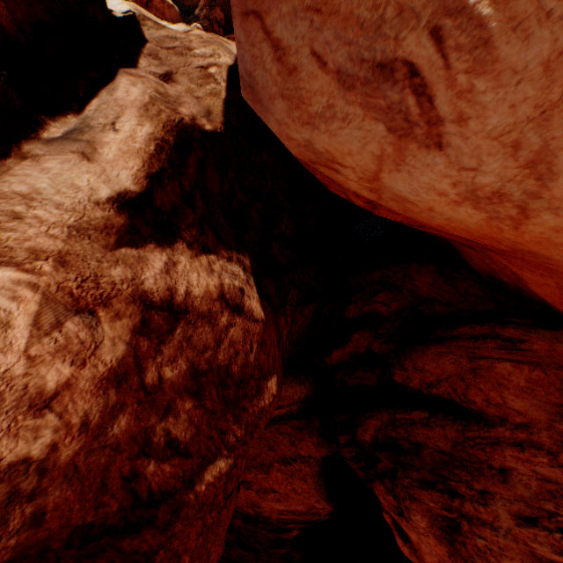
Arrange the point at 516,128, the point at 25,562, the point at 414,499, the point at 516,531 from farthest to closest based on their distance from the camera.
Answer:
the point at 414,499
the point at 516,531
the point at 25,562
the point at 516,128

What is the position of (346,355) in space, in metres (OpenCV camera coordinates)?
(2.37, 2.73, 10.33)

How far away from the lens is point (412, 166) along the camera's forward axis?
11.6 feet

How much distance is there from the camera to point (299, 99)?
392 centimetres

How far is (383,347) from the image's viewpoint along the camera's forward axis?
8711 millimetres

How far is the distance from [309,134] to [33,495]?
5537mm

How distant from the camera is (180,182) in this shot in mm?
5371

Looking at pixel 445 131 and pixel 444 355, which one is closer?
pixel 445 131

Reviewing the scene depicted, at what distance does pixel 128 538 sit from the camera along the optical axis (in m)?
4.02

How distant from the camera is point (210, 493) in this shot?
529 centimetres

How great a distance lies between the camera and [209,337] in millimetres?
5297

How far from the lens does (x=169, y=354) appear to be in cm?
458

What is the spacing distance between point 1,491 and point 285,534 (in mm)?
12761

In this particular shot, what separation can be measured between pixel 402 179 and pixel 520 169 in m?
1.21

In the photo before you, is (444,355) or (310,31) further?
(444,355)

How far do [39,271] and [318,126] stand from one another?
4044 mm

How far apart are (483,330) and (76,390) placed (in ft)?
27.6

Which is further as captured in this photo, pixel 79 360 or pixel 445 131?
pixel 79 360

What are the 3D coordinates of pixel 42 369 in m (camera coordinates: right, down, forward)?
(-2.71, 0.99, 3.19)

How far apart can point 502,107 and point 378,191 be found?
5.79 ft

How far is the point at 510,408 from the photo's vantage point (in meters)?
6.26

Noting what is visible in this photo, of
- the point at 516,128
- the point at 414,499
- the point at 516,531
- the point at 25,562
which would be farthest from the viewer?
the point at 414,499

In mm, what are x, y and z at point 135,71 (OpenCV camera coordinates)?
(-3123, -4501, 6039)
